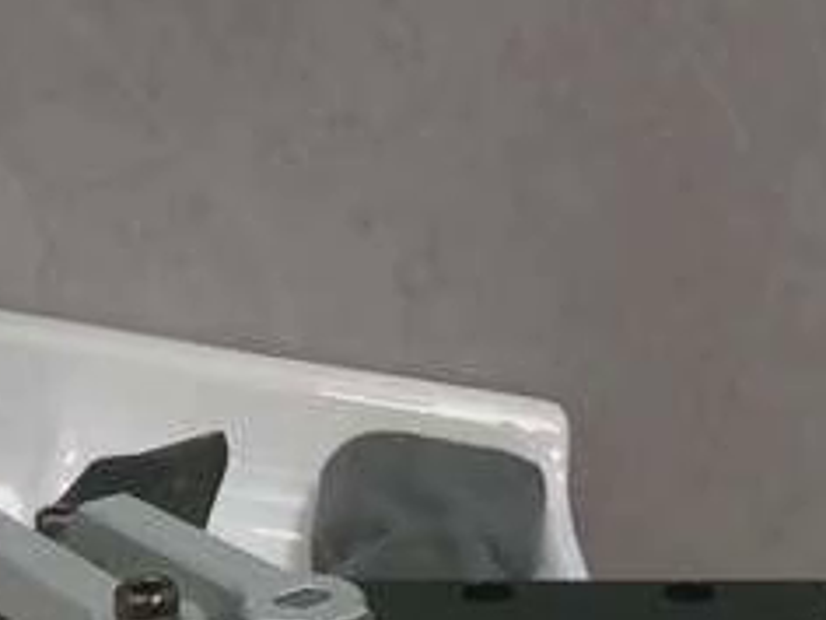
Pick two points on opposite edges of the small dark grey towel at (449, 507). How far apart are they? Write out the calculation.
True size ≈ 8.7 cm
Edge pixels: (316, 507), (540, 507)
Size in pixels = 540 - 316 = 224 px
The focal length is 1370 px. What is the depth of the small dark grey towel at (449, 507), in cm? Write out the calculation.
Depth = focal length × true size / size in pixels = 1370 × 8.7 / 224 = 53.2 cm
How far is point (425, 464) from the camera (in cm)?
53.4
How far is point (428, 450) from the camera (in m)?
0.547
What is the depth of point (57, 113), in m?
0.563
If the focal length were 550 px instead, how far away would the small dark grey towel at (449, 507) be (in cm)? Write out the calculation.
Depth = focal length × true size / size in pixels = 550 × 8.7 / 224 = 21.4 cm
